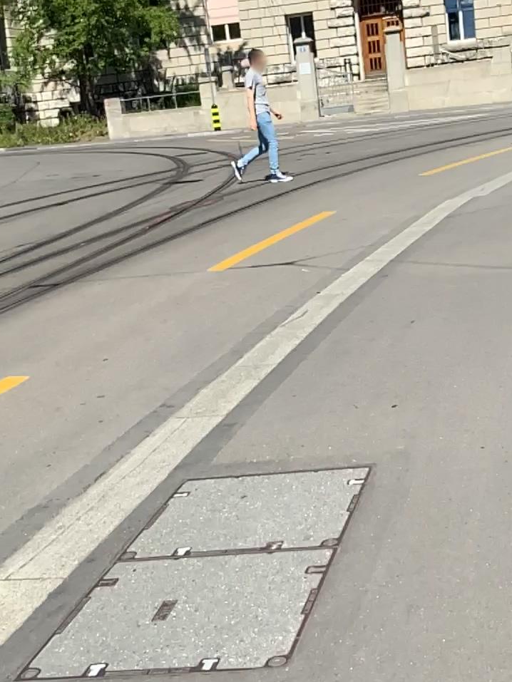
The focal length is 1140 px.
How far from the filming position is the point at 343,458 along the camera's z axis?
159 inches

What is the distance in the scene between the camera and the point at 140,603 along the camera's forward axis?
10.6 feet

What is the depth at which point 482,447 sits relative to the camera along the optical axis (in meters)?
3.89

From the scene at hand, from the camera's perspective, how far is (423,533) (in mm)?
3308

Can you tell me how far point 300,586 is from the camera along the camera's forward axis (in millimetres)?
3126

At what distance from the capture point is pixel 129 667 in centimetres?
287
